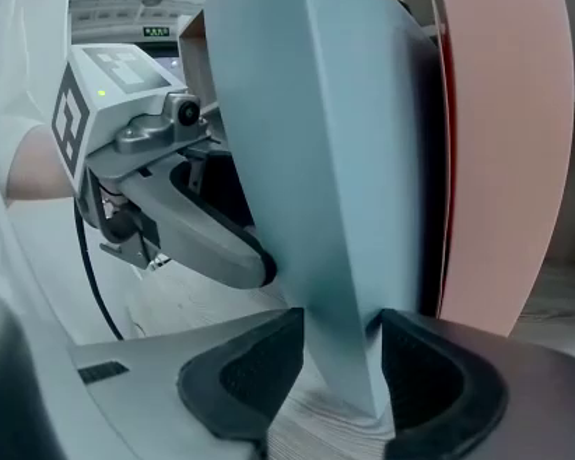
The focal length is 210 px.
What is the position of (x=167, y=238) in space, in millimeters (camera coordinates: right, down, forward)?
(-66, 6, 115)

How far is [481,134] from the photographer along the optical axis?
0.062 m

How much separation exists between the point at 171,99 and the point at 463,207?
0.653ft

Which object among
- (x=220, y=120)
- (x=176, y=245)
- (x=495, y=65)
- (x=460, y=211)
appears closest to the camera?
(x=495, y=65)

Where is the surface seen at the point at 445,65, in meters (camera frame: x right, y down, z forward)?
(0.068, -0.076, 0.060)

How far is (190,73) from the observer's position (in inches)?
17.61

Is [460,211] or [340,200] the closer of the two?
[340,200]

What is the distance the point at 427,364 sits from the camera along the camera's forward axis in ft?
0.187

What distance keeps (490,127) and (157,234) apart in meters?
0.178

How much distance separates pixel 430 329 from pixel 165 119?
0.637ft

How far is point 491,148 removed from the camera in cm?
6.2

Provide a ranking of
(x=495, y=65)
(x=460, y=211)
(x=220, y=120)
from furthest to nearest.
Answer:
(x=220, y=120), (x=460, y=211), (x=495, y=65)

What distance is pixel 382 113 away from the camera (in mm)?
66

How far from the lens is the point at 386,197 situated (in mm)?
80

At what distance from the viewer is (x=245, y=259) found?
110 millimetres

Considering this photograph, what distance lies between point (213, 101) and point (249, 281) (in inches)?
22.16

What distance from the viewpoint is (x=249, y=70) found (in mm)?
65

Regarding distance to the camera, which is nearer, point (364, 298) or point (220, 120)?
point (364, 298)

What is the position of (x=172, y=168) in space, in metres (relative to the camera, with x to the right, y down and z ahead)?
(-0.075, -0.037, 0.130)

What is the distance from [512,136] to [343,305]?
0.367 ft

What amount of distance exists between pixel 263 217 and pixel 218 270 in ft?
0.129

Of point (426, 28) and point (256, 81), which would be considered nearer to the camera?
point (256, 81)

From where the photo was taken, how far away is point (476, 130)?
0.063 m
